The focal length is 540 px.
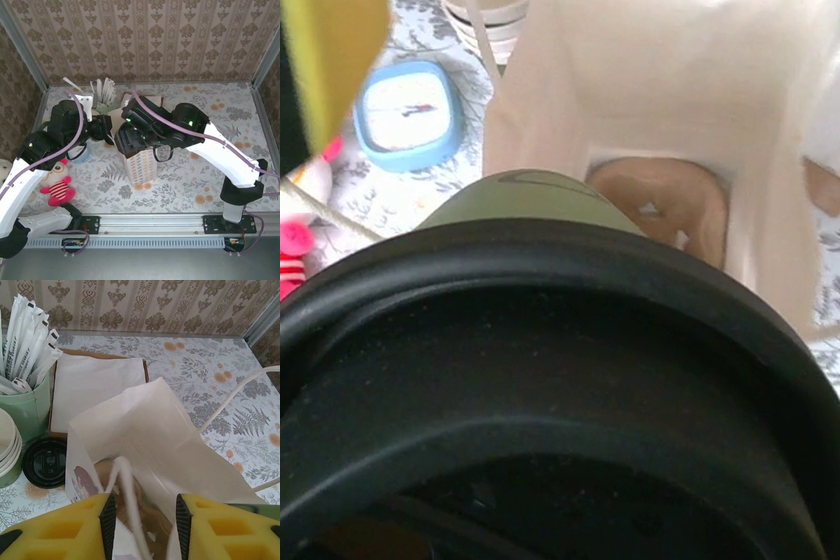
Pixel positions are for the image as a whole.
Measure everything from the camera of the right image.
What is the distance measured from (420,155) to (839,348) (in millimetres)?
373

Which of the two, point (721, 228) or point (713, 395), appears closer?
point (713, 395)

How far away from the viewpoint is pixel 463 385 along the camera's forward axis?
51 millimetres

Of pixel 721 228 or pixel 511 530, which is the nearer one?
pixel 511 530

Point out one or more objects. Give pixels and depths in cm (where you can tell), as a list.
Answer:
- white paper bag (671,70)
- blue square clock (409,114): 47.1 cm
- takeout coffee (527,398): 4.9 cm

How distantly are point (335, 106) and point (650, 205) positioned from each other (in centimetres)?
35.8

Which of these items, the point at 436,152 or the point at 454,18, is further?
the point at 436,152

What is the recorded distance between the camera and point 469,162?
1.611 ft

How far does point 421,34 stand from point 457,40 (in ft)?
0.13

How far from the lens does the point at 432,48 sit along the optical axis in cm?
51.8

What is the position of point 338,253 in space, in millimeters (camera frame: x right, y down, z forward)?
(-210, -25, 492)

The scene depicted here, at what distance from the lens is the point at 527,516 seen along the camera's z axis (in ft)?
0.20

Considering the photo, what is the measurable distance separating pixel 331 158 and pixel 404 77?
3.93 inches

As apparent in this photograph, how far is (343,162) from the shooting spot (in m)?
0.51

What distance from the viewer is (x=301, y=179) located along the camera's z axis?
441 mm

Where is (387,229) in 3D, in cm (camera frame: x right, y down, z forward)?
(-16.1, -4.7, 48.9)

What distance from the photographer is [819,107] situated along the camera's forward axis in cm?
41.0

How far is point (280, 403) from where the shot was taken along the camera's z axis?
0.07 m
